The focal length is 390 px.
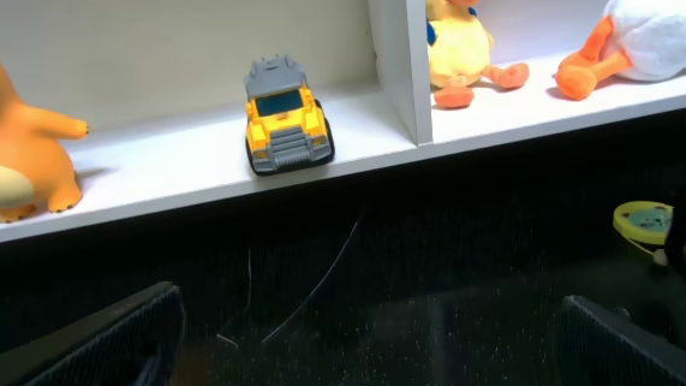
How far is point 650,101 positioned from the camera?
0.293m

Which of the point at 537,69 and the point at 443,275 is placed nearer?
the point at 443,275

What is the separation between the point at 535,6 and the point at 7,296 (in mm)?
604

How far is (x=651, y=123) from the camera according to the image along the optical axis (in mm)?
444

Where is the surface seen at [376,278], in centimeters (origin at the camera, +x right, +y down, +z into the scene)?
(2.8, 7.0, 32.1)

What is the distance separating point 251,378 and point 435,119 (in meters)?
0.242

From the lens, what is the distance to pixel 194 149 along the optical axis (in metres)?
0.364

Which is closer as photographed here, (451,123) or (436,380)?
(436,380)

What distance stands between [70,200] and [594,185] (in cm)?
46.4

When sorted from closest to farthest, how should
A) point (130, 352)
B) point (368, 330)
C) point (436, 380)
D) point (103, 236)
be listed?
point (130, 352) < point (436, 380) < point (368, 330) < point (103, 236)

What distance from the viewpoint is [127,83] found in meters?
0.445

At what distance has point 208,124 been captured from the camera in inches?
16.40

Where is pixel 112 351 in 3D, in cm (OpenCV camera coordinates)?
(-4.4, 3.0, 7.4)

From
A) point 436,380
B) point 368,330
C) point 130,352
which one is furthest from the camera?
point 368,330

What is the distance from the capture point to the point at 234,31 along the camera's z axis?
43.0cm

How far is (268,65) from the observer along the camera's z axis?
0.292 meters

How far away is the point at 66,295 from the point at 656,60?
21.87 inches

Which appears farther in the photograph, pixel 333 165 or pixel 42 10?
pixel 42 10

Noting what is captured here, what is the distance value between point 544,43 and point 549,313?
0.291 m

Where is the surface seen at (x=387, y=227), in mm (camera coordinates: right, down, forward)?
(43, 33, 374)

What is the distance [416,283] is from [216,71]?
32.4cm

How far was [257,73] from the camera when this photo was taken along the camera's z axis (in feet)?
0.947

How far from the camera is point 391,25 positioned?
0.317 meters
